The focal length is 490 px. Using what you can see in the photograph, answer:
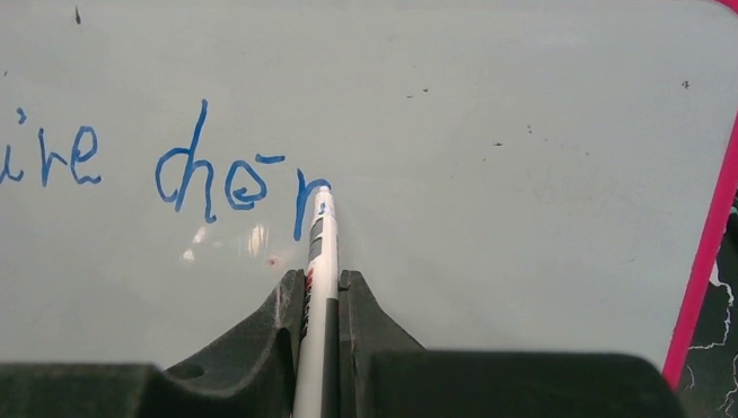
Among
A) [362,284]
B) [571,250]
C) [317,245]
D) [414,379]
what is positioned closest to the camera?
[414,379]

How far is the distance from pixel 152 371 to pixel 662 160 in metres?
0.178

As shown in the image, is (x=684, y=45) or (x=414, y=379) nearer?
(x=414, y=379)

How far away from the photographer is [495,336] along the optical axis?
0.203 m

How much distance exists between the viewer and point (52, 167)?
0.846ft

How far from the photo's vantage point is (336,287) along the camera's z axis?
137 millimetres

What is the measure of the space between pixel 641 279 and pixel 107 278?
25.8 centimetres

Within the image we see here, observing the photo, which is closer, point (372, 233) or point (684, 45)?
point (684, 45)

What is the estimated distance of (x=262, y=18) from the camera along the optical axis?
0.663ft

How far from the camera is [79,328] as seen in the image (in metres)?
0.278

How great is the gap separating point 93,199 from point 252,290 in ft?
0.337

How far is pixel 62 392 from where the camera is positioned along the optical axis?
0.031 meters

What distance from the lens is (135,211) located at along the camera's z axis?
0.810ft

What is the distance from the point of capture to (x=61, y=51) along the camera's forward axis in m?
0.237

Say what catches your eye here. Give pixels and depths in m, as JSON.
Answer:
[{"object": "marker", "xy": [321, 236], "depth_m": 0.164}, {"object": "whiteboard", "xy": [546, 118], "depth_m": 0.177}]

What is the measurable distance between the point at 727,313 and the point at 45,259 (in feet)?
1.491

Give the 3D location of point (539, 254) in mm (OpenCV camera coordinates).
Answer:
(65, 18, 189)

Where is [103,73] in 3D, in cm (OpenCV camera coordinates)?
(-12.9, -6.6, 23.3)
